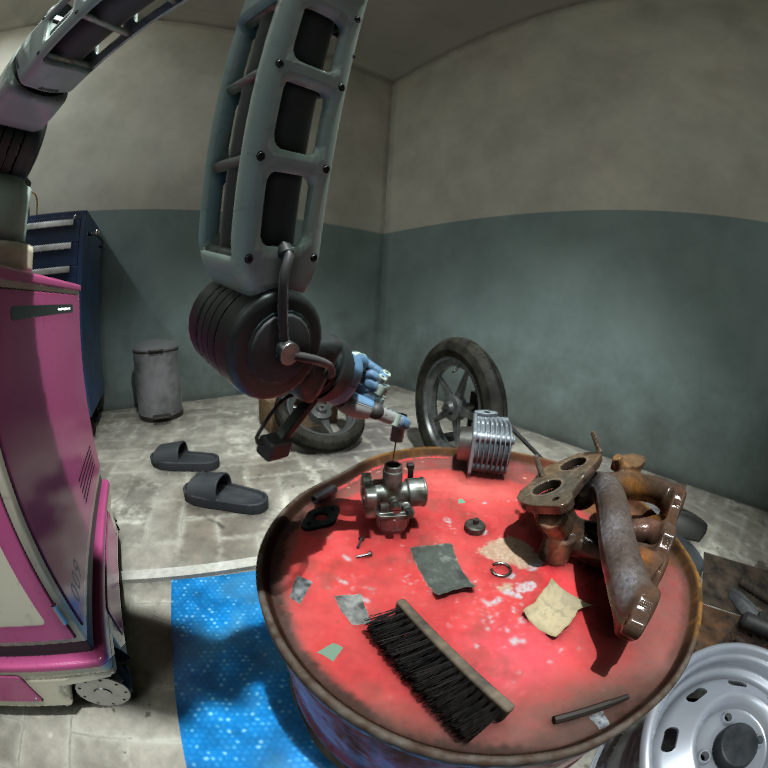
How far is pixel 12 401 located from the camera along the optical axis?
202mm

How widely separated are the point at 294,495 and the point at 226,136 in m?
0.958

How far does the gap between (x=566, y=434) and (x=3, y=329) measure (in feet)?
5.935

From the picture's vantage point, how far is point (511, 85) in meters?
1.325

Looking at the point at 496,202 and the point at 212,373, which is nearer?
the point at 496,202

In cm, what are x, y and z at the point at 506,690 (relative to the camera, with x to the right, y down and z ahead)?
(10.2, 25.6, 19.0)

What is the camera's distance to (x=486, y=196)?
5.377 feet

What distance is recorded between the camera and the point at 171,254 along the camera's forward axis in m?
1.529

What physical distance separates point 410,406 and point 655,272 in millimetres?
1452

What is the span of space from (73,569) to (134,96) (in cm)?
227.6

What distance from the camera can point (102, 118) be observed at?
1001 millimetres

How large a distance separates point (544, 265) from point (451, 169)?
895mm

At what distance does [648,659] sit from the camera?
0.180m

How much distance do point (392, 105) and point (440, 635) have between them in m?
3.062

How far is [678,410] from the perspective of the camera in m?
1.021

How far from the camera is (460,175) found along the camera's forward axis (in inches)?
68.78

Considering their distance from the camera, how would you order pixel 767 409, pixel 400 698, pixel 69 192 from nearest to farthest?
pixel 400 698 → pixel 767 409 → pixel 69 192

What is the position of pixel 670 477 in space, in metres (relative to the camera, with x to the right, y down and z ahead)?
(1.209, 0.394, 1.047)

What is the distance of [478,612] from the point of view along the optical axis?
28.5 centimetres

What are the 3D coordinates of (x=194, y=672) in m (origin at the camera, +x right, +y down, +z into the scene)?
(-0.312, 0.475, 0.357)

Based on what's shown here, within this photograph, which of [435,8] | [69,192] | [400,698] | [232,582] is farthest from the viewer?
[435,8]

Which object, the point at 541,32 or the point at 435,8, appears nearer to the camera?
the point at 541,32

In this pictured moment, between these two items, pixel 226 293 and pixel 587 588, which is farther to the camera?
pixel 587 588
